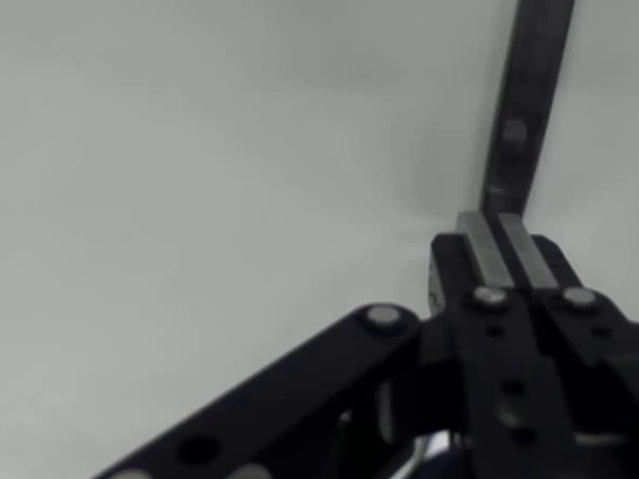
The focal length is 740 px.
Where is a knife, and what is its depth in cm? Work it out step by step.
Location: (538, 41)
Edge pixels: (506, 55), (561, 66)
Size in the image = √((561 − 506)² + (66 − 55)²) = 56 px
Real size ≈ 1.2 cm
Depth = focal length × real size / size in the image = 740 × 1.2 / 56 = 15.9 cm
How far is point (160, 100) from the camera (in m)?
0.165
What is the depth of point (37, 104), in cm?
16.6
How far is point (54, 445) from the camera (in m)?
0.191
